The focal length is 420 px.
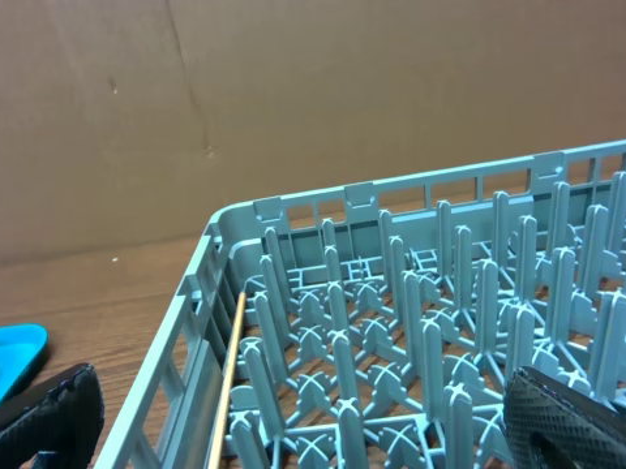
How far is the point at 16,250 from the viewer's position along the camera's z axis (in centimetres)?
66.3

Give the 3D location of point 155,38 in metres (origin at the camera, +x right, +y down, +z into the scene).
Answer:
(-0.198, -0.247, 0.523)

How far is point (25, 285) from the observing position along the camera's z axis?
59.0 centimetres

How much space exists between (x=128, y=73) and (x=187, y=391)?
0.444 metres

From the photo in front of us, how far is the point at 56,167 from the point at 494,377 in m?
0.615

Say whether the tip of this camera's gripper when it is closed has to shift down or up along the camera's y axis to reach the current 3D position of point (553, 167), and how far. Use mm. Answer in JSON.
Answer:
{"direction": "up", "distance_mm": 100}

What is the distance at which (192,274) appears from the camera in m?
0.324

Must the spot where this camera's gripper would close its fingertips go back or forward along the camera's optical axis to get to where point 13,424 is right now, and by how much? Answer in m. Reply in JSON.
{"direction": "back", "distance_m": 0.029}

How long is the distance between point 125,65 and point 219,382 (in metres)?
0.431

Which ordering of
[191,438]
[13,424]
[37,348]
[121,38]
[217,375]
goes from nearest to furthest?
[13,424] < [191,438] < [217,375] < [37,348] < [121,38]

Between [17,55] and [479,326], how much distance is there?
62.4 cm

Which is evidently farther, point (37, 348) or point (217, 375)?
point (37, 348)

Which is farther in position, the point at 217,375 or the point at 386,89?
the point at 386,89

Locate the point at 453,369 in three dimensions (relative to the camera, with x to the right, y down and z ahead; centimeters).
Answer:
(10.1, 9.7, 30.6)

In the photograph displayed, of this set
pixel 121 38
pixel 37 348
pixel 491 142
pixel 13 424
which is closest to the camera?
pixel 13 424

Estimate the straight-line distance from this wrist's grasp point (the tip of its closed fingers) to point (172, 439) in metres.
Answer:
0.182

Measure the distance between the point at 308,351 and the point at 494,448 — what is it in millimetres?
149

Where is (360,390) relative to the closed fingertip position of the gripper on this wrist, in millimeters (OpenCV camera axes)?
(38, 82, 223)

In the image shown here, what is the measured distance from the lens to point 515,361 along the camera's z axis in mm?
276

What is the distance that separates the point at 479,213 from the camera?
0.436 meters

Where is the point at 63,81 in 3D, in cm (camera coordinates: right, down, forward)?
(-33.0, -20.3, 54.5)

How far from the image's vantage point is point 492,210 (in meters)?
0.436

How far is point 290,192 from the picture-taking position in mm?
626

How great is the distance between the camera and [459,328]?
1.229ft

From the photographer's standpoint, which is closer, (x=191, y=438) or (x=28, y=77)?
(x=191, y=438)

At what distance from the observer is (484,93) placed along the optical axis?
1.864 ft

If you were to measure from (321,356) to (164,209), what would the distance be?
39.3cm
